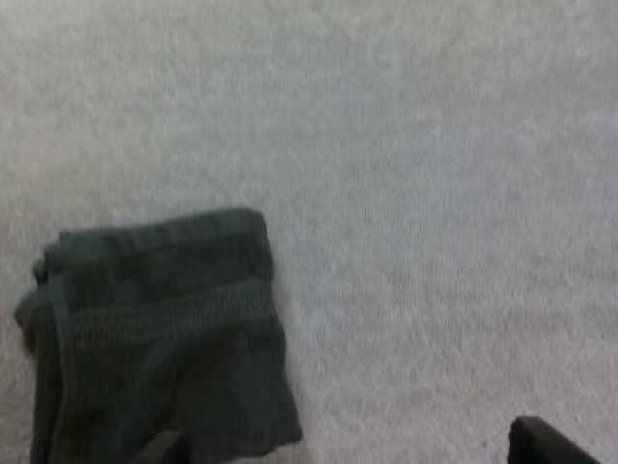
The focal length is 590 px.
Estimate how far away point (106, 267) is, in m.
0.34
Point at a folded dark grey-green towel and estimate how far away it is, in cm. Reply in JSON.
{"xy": [165, 328], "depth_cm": 32.9}
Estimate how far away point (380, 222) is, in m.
0.38
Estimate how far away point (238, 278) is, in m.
0.34
